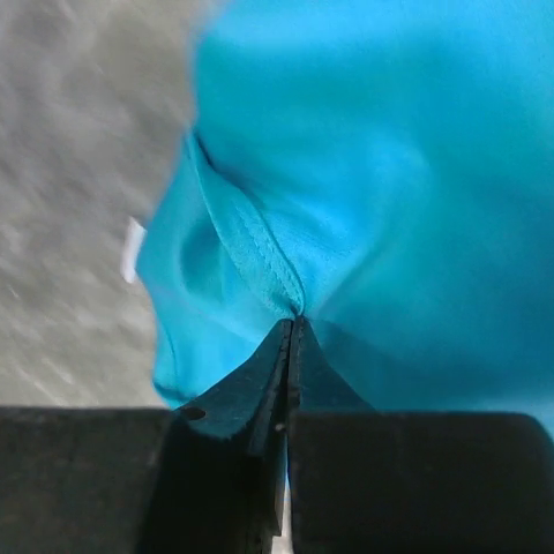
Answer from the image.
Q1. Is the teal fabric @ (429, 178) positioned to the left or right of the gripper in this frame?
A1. Right.

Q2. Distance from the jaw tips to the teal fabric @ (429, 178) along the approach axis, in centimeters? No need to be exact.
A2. 4 cm.

